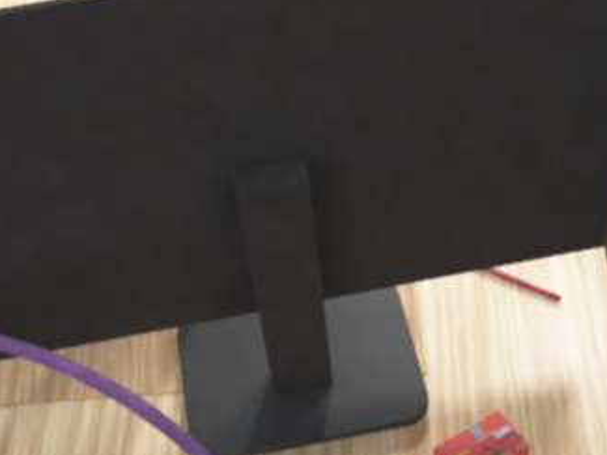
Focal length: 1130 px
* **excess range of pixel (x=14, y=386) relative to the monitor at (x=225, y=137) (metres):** 0.254
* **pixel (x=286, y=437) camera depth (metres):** 1.006
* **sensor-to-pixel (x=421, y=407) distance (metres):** 1.014
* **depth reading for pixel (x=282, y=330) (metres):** 0.966
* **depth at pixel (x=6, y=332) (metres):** 0.947
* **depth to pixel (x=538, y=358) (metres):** 1.052
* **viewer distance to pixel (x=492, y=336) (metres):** 1.073
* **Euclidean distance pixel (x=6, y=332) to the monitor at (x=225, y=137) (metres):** 0.274
